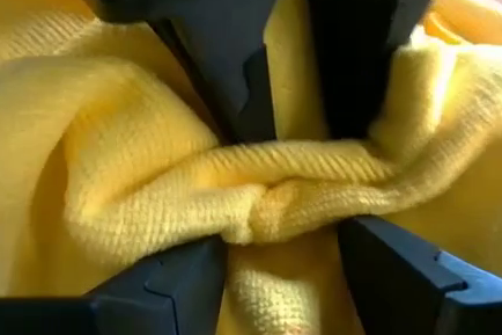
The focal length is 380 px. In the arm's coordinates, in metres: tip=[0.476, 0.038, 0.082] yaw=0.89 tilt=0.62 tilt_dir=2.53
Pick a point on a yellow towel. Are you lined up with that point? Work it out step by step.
Yellow towel: pixel (53, 167)
Spot straight below the gripper: (288, 219)
Error right in the picture ≈ -0.060 m
Error up in the picture ≈ 0.011 m
Picture right, in the arm's axes = (cos(yaw), sin(yaw)) = (cos(0.89), sin(0.89)) = (0.629, 0.777)
Picture up, in the arm's axes = (-sin(yaw), cos(yaw)) = (-0.777, 0.629)
Move = error right * picture right + error up * picture up = -0.060 * (0.629, 0.777) + 0.011 * (-0.777, 0.629) = (-0.046, -0.040) m
Target = tip + move = (0.476, 0.038) + (-0.046, -0.040) = (0.430, -0.002) m
Length of the move = sqrt((-0.046)^2 + (-0.040)^2) = 0.061 m
Lined up (within 0.02 m)? 0.061 >= 0.02, so no
